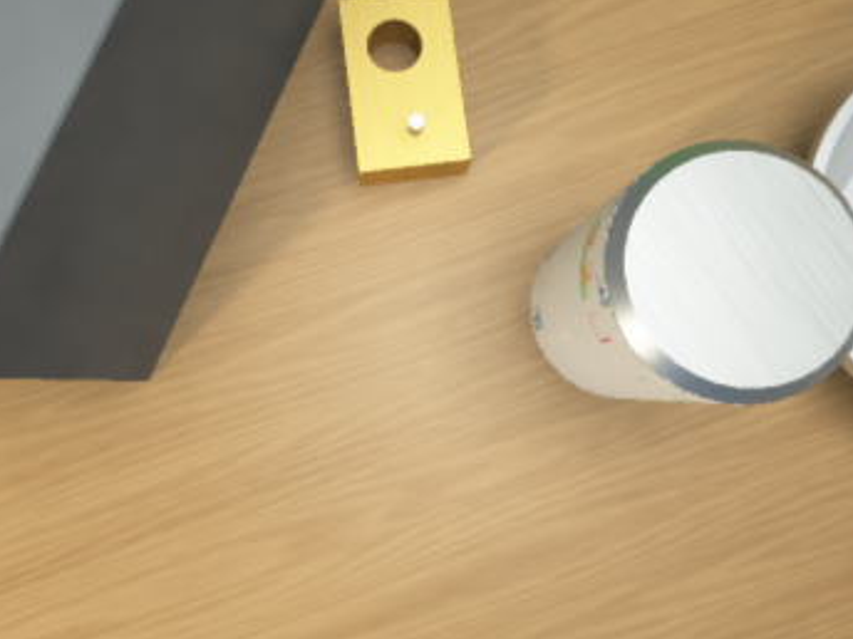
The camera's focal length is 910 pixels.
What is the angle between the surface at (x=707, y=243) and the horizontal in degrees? 0
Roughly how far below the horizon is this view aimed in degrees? 85
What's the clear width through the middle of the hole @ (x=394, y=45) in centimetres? 2.1
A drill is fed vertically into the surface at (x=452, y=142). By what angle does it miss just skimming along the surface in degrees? 90
